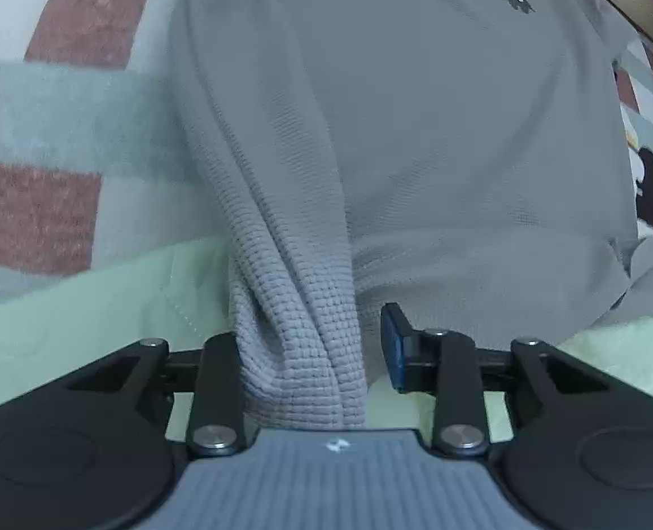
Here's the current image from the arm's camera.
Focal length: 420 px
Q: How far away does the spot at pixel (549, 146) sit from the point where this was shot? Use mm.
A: 345 mm
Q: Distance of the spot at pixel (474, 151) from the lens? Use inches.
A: 11.9 in
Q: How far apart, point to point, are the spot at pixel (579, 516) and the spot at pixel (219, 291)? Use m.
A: 0.192 m
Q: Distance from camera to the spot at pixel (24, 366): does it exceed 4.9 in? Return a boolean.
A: True
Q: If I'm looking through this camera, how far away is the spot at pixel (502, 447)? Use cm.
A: 6.2 cm
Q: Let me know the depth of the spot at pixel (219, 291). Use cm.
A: 21.2 cm
